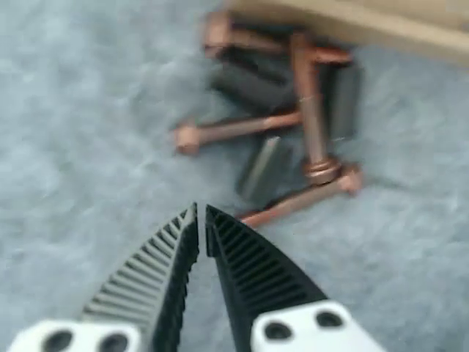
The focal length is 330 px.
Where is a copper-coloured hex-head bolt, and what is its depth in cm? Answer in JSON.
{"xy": [321, 168], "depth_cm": 15.1}
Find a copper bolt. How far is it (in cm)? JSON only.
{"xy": [349, 181], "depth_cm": 15.7}
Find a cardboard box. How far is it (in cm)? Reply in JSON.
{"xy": [427, 27], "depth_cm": 14.1}
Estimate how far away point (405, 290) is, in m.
0.184
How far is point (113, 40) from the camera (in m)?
0.142
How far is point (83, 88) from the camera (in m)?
0.146
